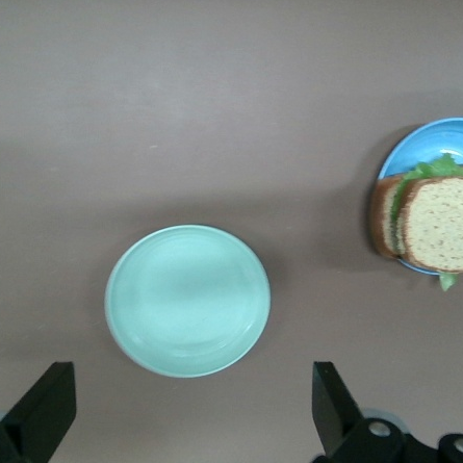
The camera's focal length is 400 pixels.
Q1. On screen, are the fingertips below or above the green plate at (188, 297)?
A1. Below

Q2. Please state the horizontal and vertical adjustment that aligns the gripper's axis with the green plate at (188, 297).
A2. Left: 3.1 centimeters, down: 6.9 centimeters

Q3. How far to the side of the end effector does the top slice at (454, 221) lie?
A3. Right: 27.1 centimeters

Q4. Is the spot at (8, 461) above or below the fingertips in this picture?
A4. Below

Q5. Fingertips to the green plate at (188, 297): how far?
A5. 35.3 centimeters

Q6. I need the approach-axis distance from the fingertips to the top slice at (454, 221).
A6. 28.9 centimeters

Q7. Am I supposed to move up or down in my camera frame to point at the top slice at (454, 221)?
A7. Up

